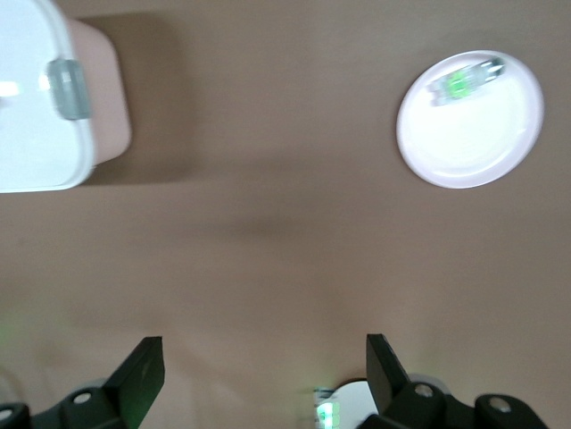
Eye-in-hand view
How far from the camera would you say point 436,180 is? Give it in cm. Approx. 51 centimeters
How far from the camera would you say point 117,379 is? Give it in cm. Approx. 11 centimeters
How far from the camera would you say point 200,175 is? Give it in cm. Approx. 58 centimeters
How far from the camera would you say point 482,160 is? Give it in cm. Approx. 50 centimeters
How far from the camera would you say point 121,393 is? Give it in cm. Approx. 11 centimeters
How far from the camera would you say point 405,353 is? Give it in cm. Approx. 63 centimeters
